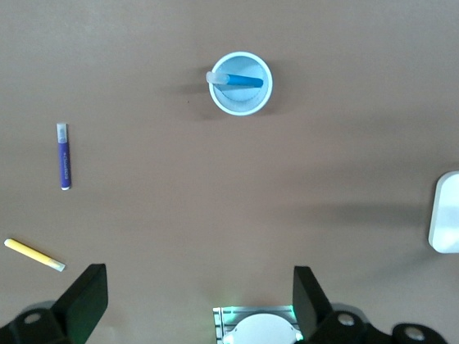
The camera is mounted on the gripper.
Required end-effector translation to the light blue cup?
Options: right 3.7 cm, down 11.5 cm, forward 40.4 cm | left 3.7 cm, down 11.5 cm, forward 40.4 cm | left 3.7 cm, up 11.5 cm, forward 40.4 cm | right 3.7 cm, up 11.5 cm, forward 40.4 cm
=> right 3.7 cm, up 11.5 cm, forward 40.4 cm
